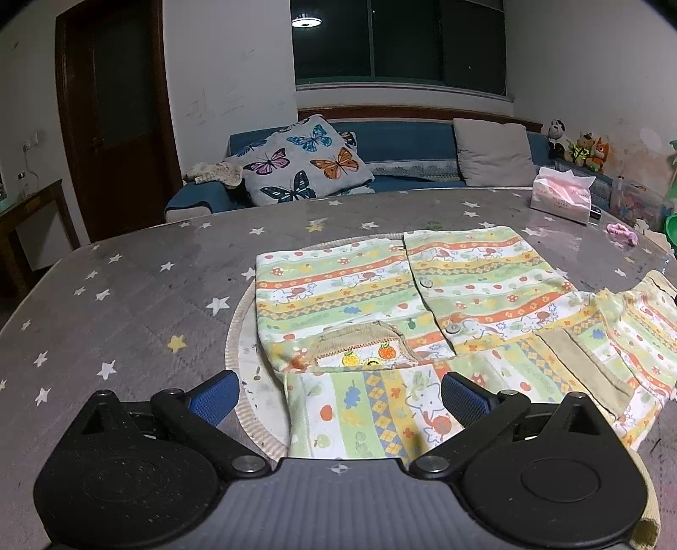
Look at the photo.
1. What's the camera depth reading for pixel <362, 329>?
Approx. 9.8 inches.
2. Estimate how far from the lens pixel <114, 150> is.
Approx. 63.2 inches.
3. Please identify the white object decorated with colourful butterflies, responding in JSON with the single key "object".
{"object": "pillow"}
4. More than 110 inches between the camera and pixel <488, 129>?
No.
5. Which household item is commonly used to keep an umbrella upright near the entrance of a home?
An umbrella stand.
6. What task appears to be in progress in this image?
A patterned garment appears to be being spread out or folded on a table.
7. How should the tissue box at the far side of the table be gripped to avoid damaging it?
Gently, by its sides, without crushing it.
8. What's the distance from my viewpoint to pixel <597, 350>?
Approx. 7.6 inches.
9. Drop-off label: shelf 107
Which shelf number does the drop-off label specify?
The drop-off label specifies shelf 107.
